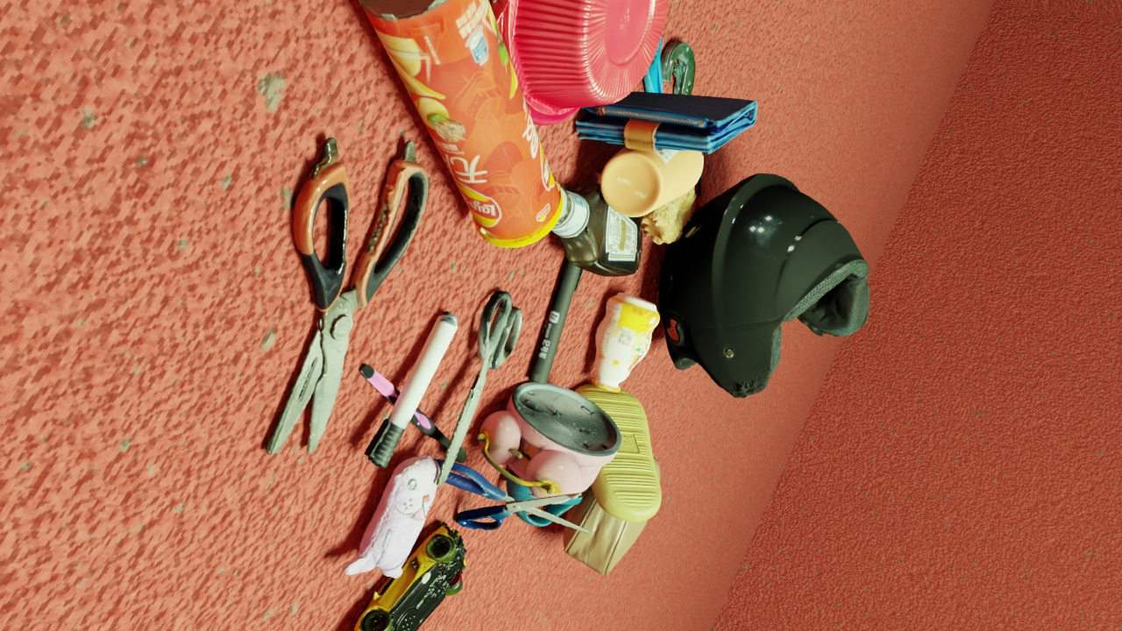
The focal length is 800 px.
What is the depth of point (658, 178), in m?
0.721
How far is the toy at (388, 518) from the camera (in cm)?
65.8
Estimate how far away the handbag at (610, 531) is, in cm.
101.4
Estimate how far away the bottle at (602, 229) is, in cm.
74.2
